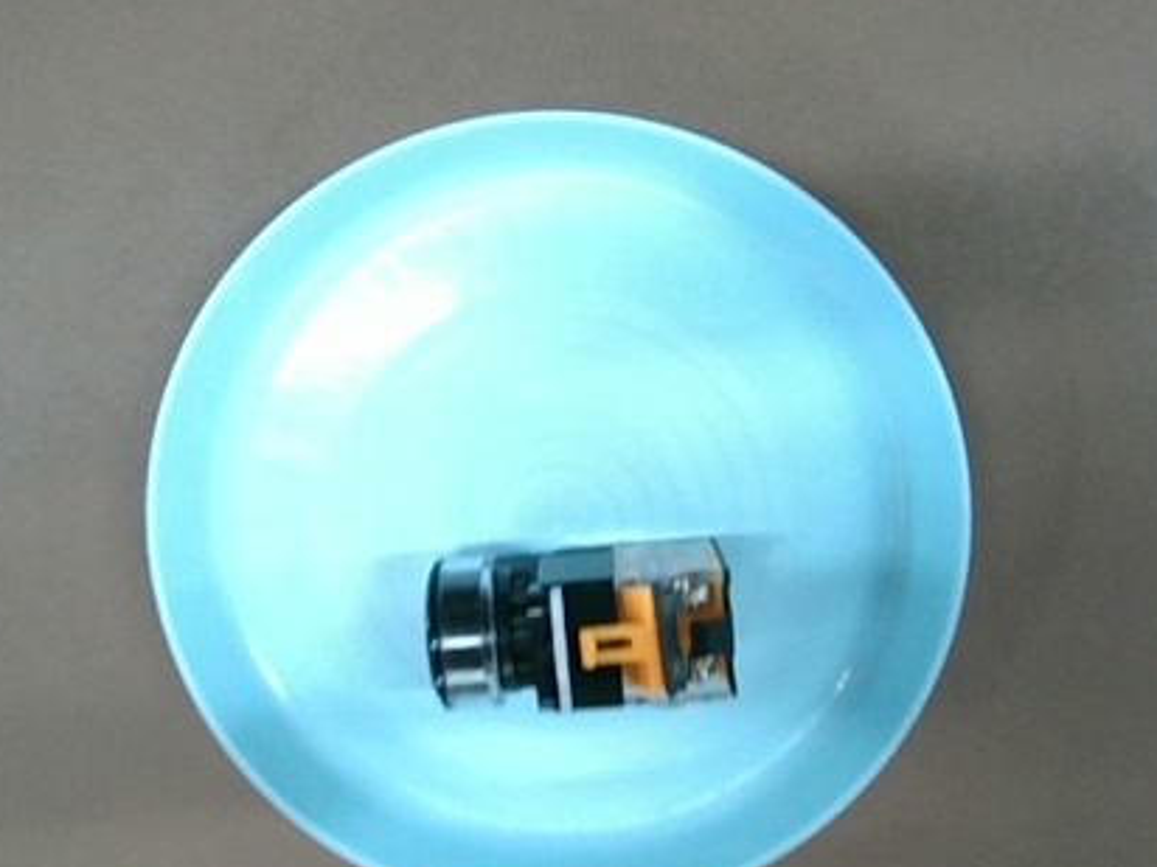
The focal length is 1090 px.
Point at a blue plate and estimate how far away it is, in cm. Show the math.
Position in the image: (543, 326)
Opposite edges: (147, 514), (967, 514)
Size in pixels = 967 - 147 = 820 px
Physical size ~ 18.3 cm
Distance = focal length * physical size / size in pixels = 1090 * 18.3 / 820 = 24.3 cm
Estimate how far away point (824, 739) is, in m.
0.27
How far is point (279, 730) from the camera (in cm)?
26.4
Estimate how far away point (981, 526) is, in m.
0.26
